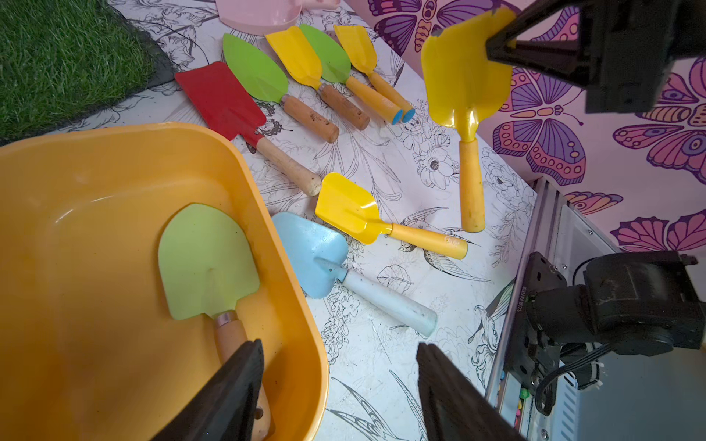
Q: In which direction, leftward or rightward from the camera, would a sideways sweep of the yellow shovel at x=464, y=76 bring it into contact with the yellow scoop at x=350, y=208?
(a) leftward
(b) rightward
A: (a) leftward
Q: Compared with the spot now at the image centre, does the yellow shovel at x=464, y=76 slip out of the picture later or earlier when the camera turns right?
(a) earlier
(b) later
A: (b) later
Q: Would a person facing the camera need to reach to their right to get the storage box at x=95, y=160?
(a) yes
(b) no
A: (a) yes
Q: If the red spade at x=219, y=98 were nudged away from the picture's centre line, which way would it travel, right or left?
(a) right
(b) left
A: (b) left
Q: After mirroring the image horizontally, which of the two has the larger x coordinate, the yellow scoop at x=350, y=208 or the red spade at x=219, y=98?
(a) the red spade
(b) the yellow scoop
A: (a) the red spade
